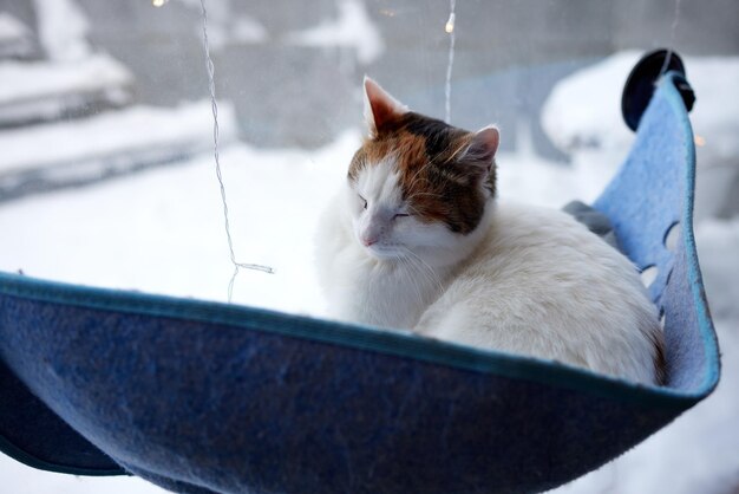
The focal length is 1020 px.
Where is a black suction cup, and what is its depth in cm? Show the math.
Location: (648, 82)
Edges: (621, 112), (680, 58)
Span in the image = √((680 - 621)² + (112 - 58)²) = 80 px
Real span ≈ 7.6 cm
Depth = focal length × real span / span in the image = 1020 × 7.6 / 80 = 96.9 cm
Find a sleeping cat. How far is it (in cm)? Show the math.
Location: (473, 253)
Edges: (346, 182), (660, 357)
Span in the image = √((660 - 346)² + (357 - 182)²) = 359 px
Real span ≈ 26.4 cm
Depth = focal length × real span / span in the image = 1020 × 26.4 / 359 = 75.0 cm
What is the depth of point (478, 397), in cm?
56.6
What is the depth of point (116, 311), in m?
0.563
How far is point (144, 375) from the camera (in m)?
0.573
